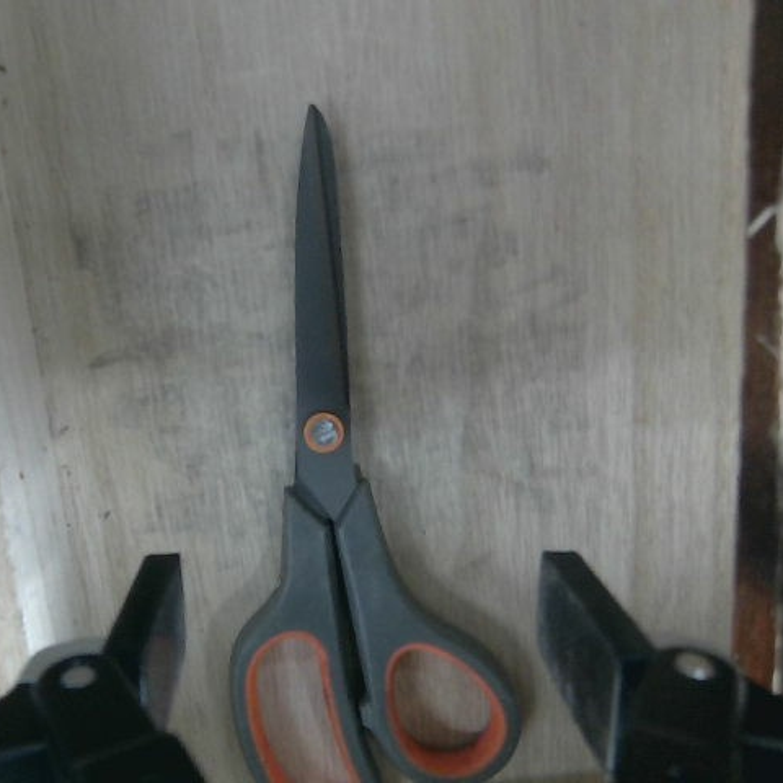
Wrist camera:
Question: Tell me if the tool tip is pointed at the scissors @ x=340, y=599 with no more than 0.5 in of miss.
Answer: no

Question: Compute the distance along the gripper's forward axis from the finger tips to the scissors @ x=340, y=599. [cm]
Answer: 4 cm

